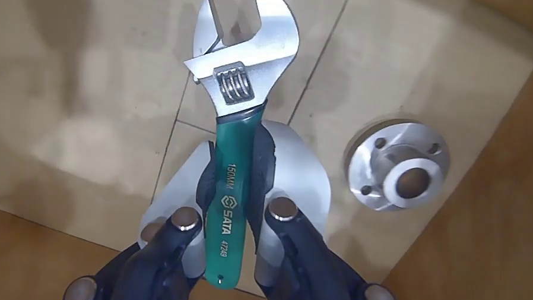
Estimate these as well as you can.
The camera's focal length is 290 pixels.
1. The round metal flange at (399, 173) width (centimeters)?
Maybe 5.9 cm.
2. The adjustable wrench at (238, 81) from the round metal flange at (399, 173), distance (centimeters)?
Roughly 10.3 cm in a straight line.
3. Estimate the distance from the camera to the round metal flange at (399, 173). Report lengths in centimeters.
Estimated at 15.0 cm.
4. What's the camera's distance to the adjustable wrench at (238, 81) (centimeters)?
It's about 11.3 cm away.
